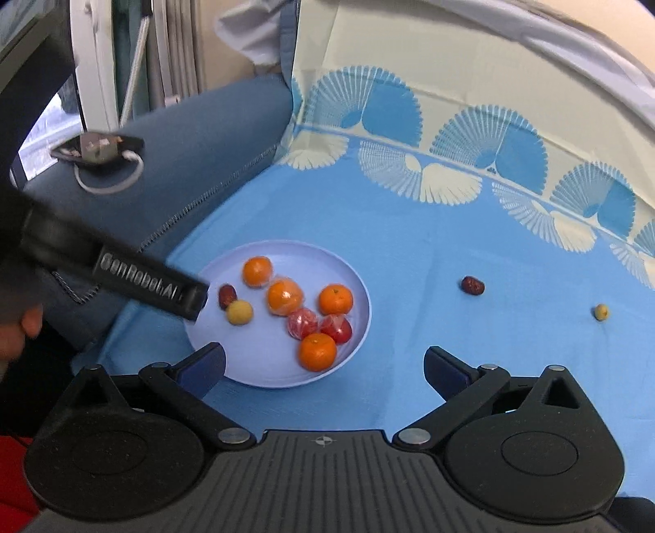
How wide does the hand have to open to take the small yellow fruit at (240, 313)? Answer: Edge to edge, the small yellow fruit at (240, 313) spans 3.0 centimeters.
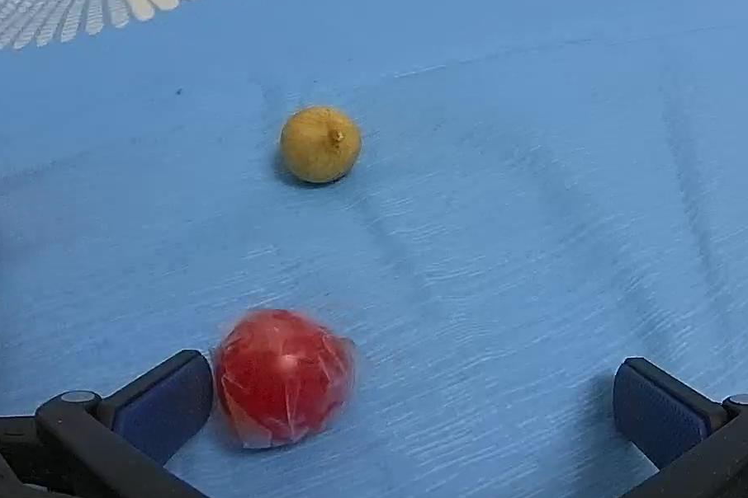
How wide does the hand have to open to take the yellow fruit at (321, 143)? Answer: Edge to edge, the yellow fruit at (321, 143) spans 2.7 centimeters.
